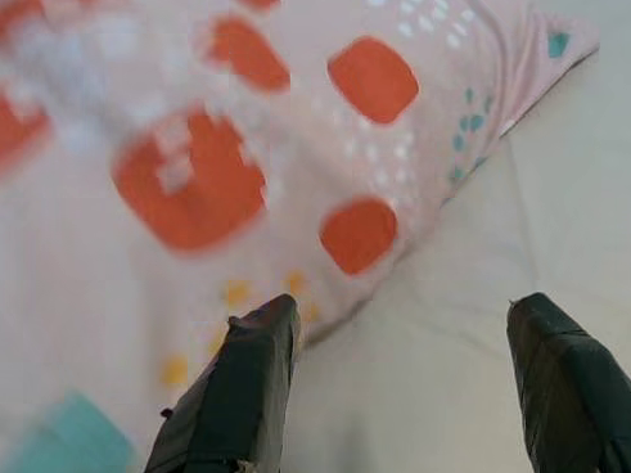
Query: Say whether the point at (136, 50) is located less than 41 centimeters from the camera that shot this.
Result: Yes.
